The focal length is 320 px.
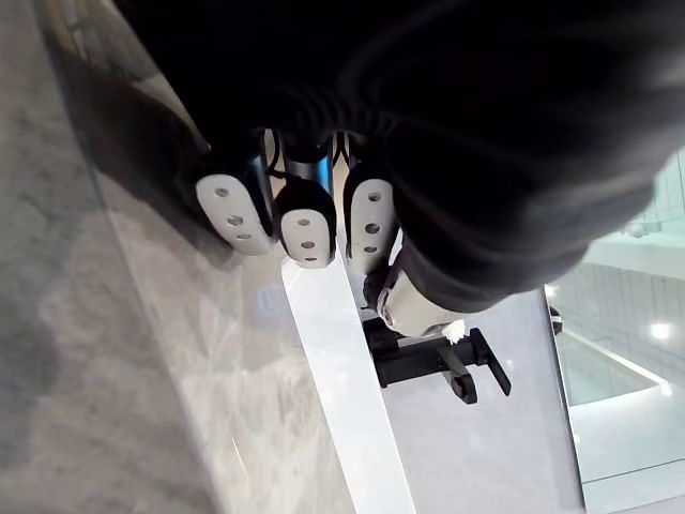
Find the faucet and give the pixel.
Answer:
[434, 359]

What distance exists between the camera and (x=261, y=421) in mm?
87

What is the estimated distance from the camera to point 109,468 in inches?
2.12

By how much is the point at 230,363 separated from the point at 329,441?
8.0 cm

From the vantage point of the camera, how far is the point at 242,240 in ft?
0.333

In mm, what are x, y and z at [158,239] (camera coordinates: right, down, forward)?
(-41, -7, 69)

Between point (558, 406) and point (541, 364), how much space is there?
87mm

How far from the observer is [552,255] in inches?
2.45

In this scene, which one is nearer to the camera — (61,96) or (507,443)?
(61,96)

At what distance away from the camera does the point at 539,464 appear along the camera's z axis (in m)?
0.584

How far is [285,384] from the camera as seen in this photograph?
0.357 ft

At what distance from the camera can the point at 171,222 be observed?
0.246 ft

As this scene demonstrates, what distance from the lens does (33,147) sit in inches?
2.05

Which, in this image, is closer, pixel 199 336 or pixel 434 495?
pixel 199 336

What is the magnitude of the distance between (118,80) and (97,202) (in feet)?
0.107

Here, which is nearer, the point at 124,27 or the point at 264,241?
the point at 124,27

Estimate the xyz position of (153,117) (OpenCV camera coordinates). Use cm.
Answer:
(-4.8, -3.7, 7.9)
